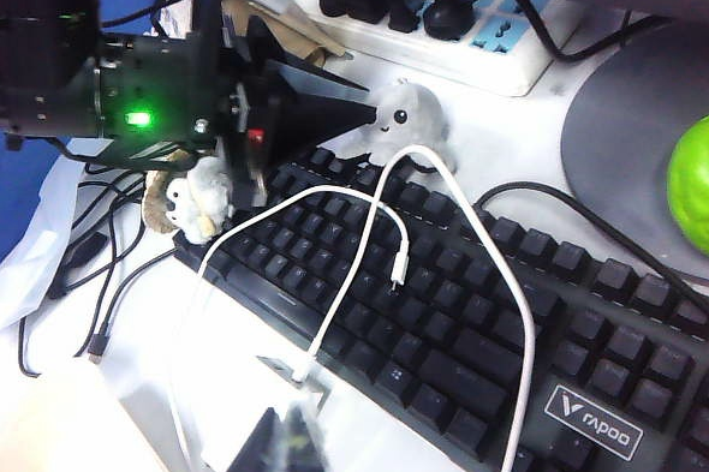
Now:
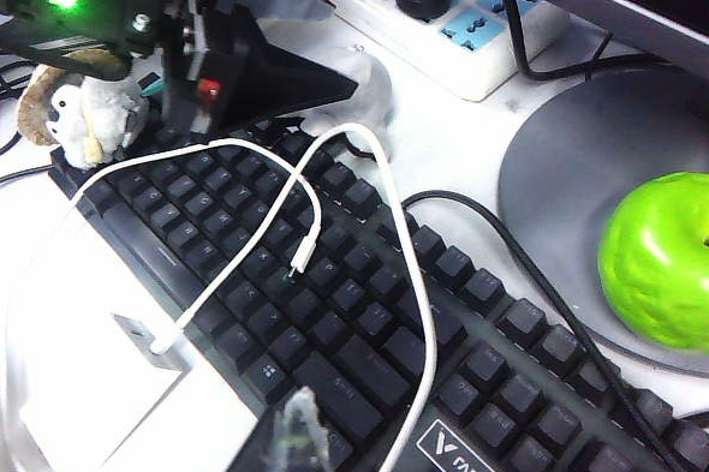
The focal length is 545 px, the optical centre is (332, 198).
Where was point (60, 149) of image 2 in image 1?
[180, 232]
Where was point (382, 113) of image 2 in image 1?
[438, 130]
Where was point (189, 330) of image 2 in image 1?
[320, 357]
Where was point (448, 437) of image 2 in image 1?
[572, 398]
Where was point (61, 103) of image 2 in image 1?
[175, 194]
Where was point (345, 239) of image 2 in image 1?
[433, 247]
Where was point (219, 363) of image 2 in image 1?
[352, 378]
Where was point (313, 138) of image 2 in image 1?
[382, 168]
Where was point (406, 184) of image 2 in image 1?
[476, 185]
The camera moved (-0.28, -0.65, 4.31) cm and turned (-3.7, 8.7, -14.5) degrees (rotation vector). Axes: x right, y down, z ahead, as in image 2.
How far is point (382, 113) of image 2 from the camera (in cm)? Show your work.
In image 1: (438, 130)
Lens distortion: small
Without the rotation = (438, 130) rotated by (3.7, -8.7, 14.5) degrees = (373, 114)
Parallax in x = 373 - 382 = -9 px, too small to triangulate
Depth ~ 35.4 cm
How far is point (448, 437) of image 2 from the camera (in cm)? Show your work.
In image 1: (572, 398)
Lens distortion: small
Without the rotation = (572, 398) rotated by (3.7, -8.7, 14.5) degrees = (427, 391)
Parallax in y = 391 - 437 = -46 px
Pixels from centre = 391 - 198 = 193 px
Depth = (focal length * move down - pixels from centre * move ahead) / parallax = (545 * (-0.65) - 193 * 4.31) / (-46) = (-354.25 - 831.83) / (-46) = -1186.08 / (-46) = 25.8 cm
